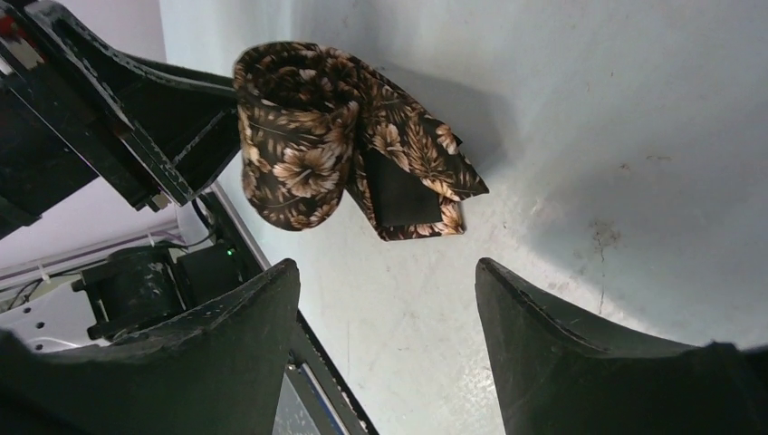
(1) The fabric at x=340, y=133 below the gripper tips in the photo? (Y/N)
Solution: N.
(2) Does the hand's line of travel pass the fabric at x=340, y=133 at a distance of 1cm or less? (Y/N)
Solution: N
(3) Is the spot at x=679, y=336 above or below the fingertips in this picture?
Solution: The spot at x=679, y=336 appears below the fingertips in the picture.
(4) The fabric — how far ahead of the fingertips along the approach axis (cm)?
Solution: About 6cm along the axis.
